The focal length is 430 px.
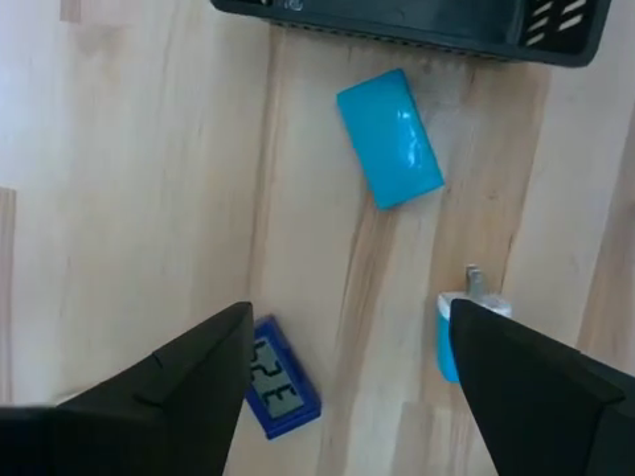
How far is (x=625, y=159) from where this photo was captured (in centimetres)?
21.9

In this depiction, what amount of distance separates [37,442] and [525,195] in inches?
9.26

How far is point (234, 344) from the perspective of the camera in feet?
0.290

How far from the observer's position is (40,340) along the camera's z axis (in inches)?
10.09

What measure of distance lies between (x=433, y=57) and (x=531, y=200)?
0.090 meters

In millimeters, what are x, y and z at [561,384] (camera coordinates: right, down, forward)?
(37, 22, 65)

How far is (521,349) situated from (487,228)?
165 millimetres

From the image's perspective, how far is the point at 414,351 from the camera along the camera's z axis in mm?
241

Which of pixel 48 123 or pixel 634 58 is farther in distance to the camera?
pixel 48 123

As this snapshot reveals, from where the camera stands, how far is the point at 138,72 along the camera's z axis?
0.758 ft

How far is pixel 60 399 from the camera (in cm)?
26.0

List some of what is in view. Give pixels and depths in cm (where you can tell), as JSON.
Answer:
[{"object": "teal plug", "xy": [446, 349]}, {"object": "teal block", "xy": [390, 139], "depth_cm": 21.1}, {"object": "blue clock", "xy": [282, 381], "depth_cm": 23.6}]

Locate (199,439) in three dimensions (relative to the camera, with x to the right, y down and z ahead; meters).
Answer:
(-0.020, 0.034, 0.071)

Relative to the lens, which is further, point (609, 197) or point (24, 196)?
point (24, 196)

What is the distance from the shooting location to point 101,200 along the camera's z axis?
0.242 metres

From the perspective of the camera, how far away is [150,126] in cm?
23.5

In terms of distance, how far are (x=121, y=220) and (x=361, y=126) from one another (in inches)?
5.69
